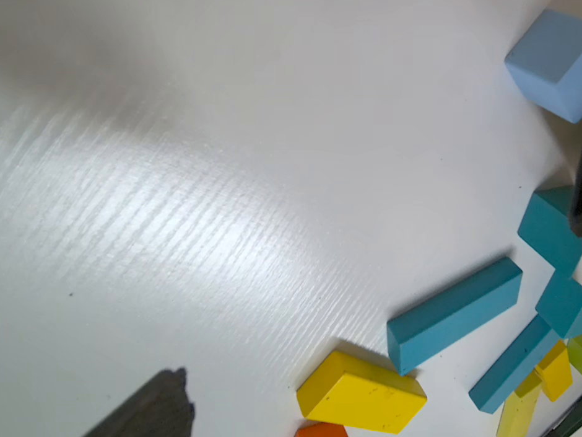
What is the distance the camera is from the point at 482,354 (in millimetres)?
303

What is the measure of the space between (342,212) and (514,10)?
108 mm

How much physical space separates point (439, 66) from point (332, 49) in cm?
4.8

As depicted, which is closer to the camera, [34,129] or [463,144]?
[34,129]

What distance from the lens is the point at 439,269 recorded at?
0.224 meters

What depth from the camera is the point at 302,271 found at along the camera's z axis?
0.187 m

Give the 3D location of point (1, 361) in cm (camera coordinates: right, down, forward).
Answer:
(-8.6, 3.9, 16.2)

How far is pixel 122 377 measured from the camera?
0.184 m

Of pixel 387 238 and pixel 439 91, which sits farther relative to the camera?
pixel 387 238

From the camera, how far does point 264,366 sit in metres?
0.212

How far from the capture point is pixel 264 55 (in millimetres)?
130

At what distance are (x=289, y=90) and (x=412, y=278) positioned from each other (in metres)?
0.125

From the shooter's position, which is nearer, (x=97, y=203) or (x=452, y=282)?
(x=97, y=203)

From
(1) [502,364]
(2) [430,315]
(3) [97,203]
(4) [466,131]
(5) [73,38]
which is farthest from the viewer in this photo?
(1) [502,364]

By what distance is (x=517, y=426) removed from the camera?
381 millimetres

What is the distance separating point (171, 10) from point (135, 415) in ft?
0.294

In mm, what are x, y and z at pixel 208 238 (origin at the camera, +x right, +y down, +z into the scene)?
(-27, 6, 162)

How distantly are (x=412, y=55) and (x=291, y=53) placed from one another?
0.047 m

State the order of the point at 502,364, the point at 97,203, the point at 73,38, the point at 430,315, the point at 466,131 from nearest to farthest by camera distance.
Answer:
1. the point at 73,38
2. the point at 97,203
3. the point at 466,131
4. the point at 430,315
5. the point at 502,364

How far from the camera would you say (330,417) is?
23.3 centimetres

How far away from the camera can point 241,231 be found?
0.165 m

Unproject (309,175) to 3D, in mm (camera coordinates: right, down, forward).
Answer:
(8, -16, 160)

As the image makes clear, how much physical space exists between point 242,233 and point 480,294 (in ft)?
0.482
